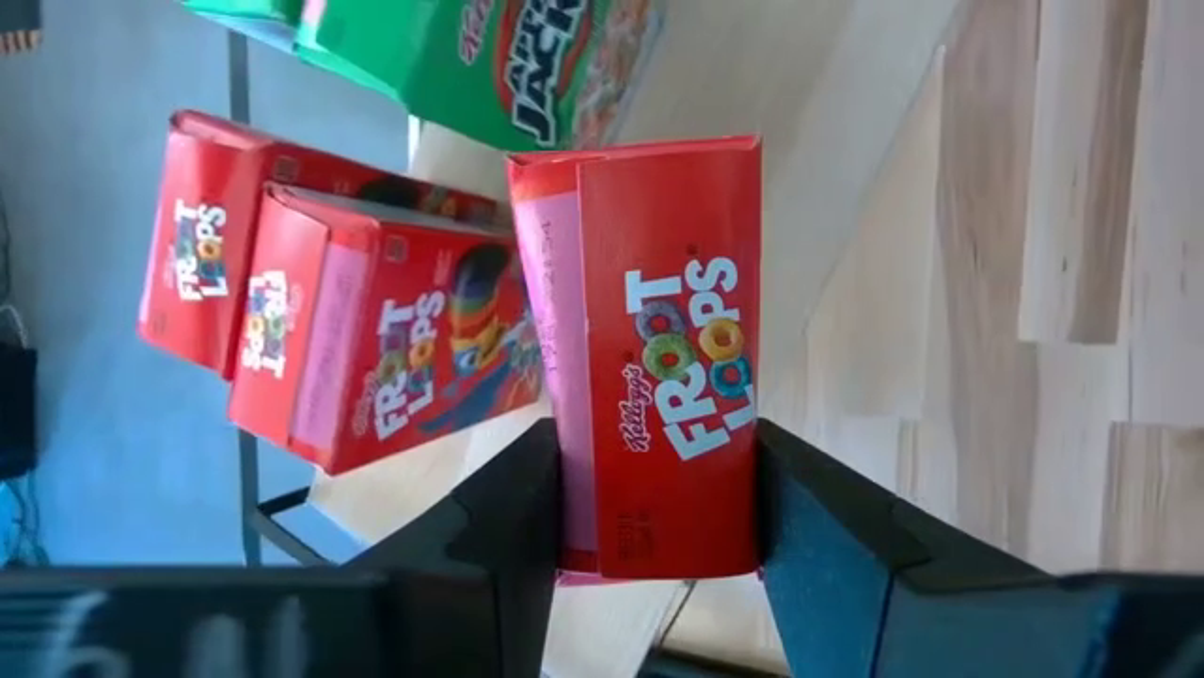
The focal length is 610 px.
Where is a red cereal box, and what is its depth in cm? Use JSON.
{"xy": [636, 217], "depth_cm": 8.8}
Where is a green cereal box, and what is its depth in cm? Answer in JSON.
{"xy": [508, 68], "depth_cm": 17.4}
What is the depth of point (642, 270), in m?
0.09
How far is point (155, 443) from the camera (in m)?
1.90
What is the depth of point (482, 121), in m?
0.18
